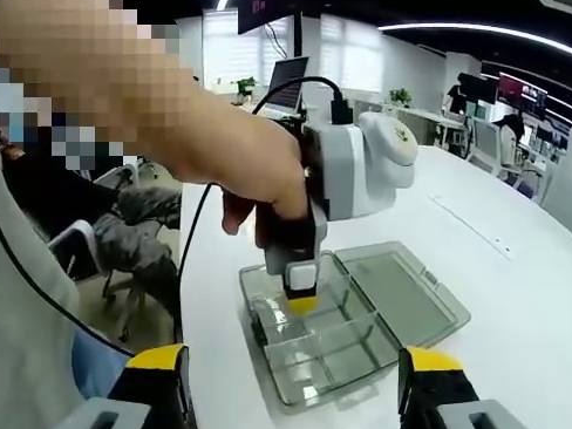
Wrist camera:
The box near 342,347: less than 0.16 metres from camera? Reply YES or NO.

NO.

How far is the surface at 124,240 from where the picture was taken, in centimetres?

Looks like 63.5 centimetres.

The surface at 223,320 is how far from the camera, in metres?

It's 0.260 metres away.

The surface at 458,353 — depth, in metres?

Roughly 0.202 metres.

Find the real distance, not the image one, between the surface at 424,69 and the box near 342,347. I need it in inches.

Just about 240.8 inches.

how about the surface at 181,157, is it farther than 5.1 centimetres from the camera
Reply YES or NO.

YES.

